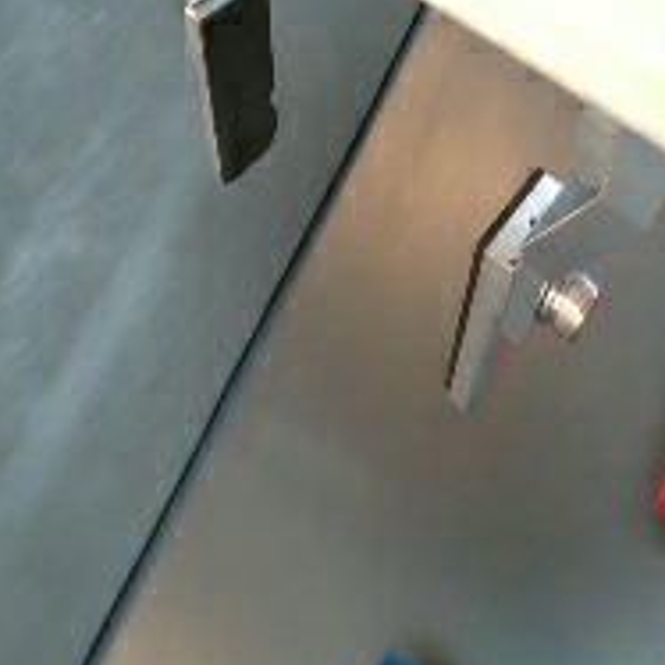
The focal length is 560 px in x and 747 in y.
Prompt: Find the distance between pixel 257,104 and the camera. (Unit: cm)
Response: 16.0 cm

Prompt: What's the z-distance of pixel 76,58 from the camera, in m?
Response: 0.309 m

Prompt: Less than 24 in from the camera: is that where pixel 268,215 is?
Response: Yes

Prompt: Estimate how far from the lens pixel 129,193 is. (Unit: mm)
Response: 316 mm

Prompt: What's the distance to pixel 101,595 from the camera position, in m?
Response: 0.304 m

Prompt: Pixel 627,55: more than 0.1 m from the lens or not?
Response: No

